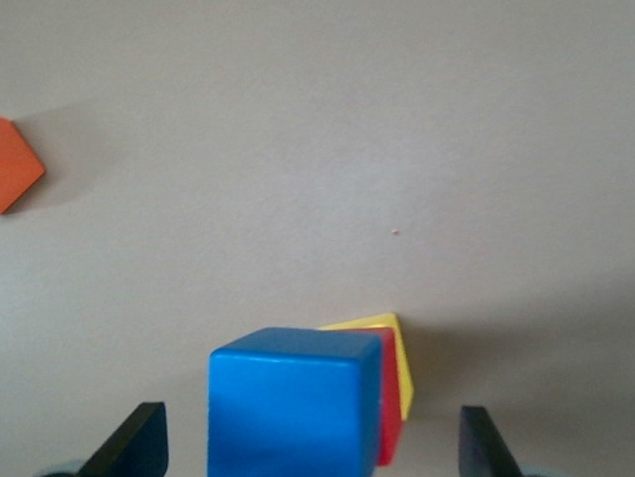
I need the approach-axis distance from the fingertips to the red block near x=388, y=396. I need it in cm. 3.2 centimetres.
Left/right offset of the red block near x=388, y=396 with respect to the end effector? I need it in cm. Right: 2.5 centimetres.
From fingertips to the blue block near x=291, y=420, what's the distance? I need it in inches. 0.6 inches.
